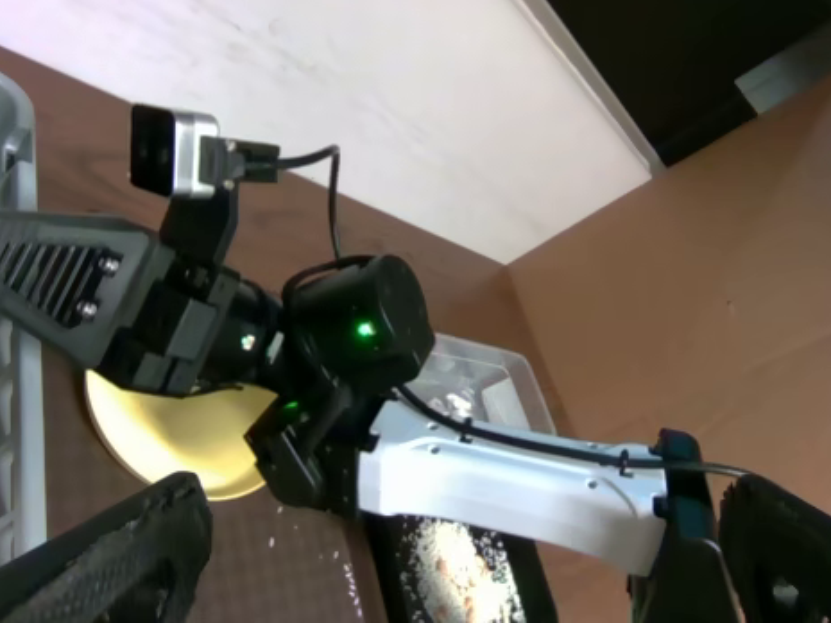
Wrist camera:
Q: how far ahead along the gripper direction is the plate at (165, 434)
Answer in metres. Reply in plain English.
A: Along where the gripper points, the separation between its tips and the plate at (165, 434) is 0.286 m.
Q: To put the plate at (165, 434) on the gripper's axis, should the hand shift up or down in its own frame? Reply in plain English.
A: For pointing at the plate at (165, 434), the required vertical shift in the gripper frame is down.
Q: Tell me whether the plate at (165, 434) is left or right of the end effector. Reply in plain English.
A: To grasp the plate at (165, 434), the jaws have to slide left.
